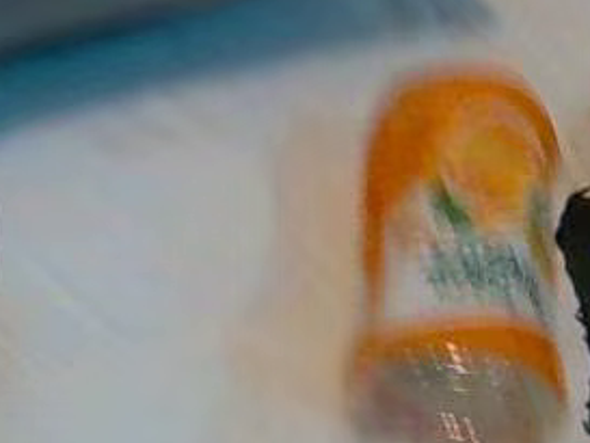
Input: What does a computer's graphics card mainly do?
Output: Renders images for the display
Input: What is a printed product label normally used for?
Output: Showing what the product is
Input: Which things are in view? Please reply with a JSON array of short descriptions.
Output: ["orange and white labelled container", "pale surface", "blue strip", "dark object at the right edge"]
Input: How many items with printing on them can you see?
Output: There is one item with printing on it.
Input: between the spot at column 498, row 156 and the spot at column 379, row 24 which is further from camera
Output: spot at column 379, row 24
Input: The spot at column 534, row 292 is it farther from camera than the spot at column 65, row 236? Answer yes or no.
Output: no
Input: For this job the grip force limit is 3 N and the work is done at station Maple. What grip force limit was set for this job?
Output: 3 N
